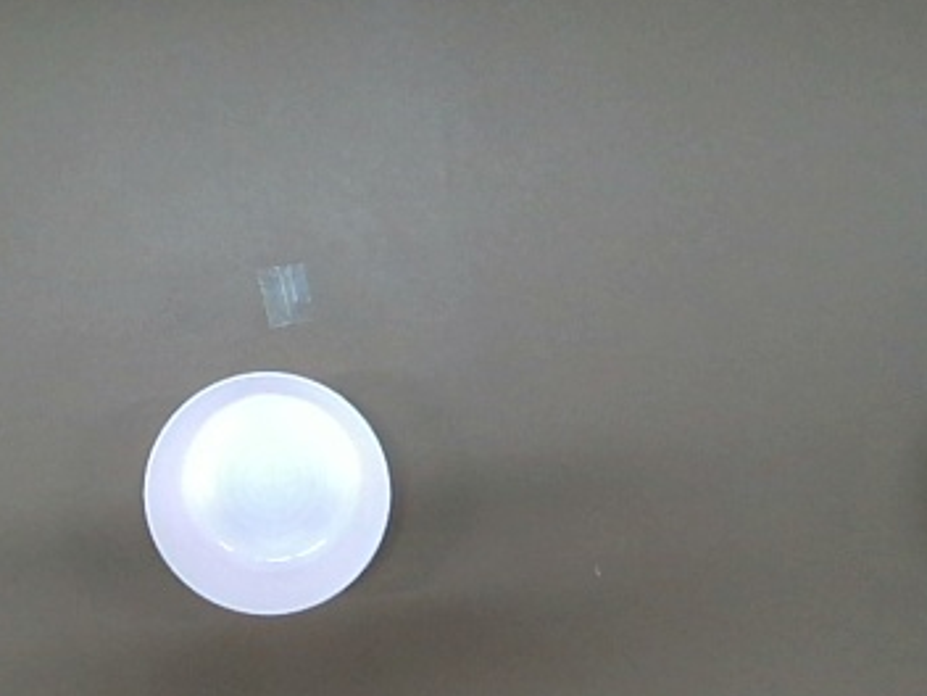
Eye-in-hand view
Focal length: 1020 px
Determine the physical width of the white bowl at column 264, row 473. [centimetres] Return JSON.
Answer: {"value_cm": 12.4}
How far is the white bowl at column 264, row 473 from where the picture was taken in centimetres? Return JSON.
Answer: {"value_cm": 53.8}
